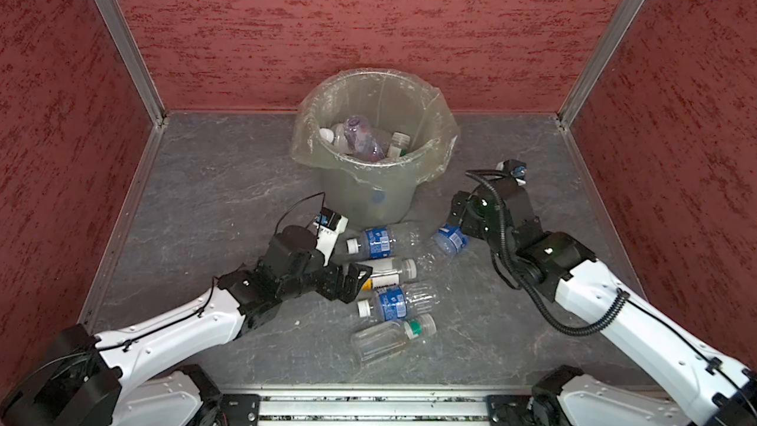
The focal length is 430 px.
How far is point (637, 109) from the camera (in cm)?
98.7
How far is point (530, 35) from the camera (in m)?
1.067
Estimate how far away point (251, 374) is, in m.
0.807
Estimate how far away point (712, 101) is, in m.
0.781
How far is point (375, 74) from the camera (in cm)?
92.6
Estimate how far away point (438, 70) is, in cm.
114.8
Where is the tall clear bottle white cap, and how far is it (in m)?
(360, 138), 0.913 m
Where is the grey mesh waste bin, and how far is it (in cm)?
(378, 134), 100.0 cm
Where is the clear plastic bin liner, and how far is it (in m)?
(373, 121), 1.016 m
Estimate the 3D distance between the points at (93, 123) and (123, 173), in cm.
18.0
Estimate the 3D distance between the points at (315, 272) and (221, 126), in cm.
64.3
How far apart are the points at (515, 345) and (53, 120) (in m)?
1.005
